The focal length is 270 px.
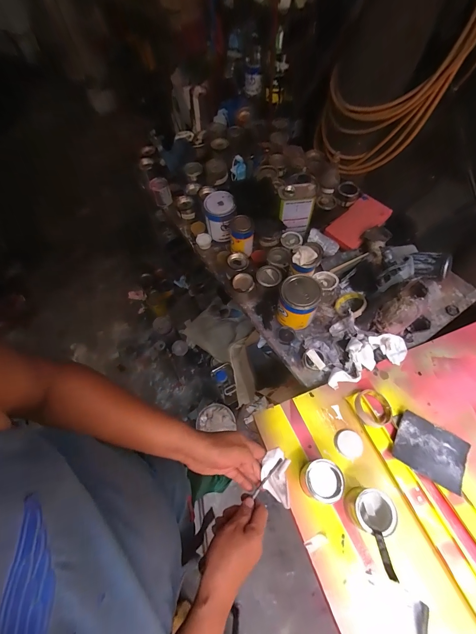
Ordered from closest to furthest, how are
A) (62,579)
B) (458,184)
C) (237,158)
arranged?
(62,579) → (237,158) → (458,184)

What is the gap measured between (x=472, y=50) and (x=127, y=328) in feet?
5.798

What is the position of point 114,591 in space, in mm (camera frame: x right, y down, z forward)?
(-110, 245, 245)

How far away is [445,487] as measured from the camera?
555mm

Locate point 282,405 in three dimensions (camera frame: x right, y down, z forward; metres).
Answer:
(0.108, 0.214, 0.662)

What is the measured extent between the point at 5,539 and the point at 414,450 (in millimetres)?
685

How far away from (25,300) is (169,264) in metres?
0.986

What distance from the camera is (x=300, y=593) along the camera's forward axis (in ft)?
3.459

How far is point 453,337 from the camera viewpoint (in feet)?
2.393

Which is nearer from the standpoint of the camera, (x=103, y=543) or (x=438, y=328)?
(x=103, y=543)

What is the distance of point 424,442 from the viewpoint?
0.594 meters

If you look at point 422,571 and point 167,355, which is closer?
point 422,571

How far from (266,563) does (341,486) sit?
0.900 m

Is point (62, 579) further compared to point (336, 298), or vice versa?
point (336, 298)

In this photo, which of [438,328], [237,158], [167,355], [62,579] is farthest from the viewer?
[167,355]

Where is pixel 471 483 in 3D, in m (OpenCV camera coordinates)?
(0.490, 0.350, 0.573)

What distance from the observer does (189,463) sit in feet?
1.379

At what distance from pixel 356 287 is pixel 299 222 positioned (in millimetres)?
266

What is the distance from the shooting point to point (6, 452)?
204 mm

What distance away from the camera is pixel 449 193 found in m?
1.083

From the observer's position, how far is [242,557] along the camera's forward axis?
0.369m

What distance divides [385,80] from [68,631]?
1356 mm

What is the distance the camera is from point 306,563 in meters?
1.087
